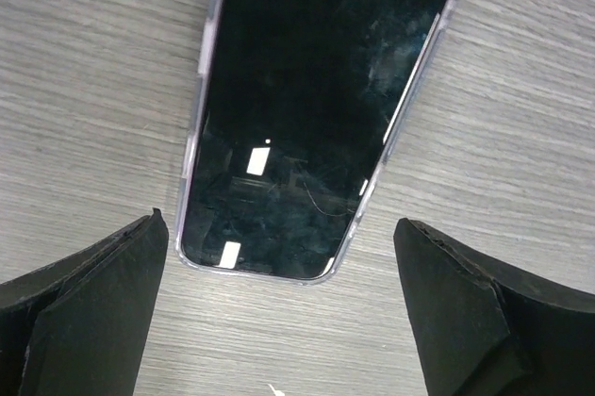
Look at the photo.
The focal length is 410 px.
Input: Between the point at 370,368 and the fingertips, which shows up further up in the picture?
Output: The fingertips
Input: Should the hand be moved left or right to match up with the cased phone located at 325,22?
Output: Right
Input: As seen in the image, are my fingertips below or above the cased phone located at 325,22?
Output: Below
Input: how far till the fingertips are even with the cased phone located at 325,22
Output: Roughly 3.9 centimetres
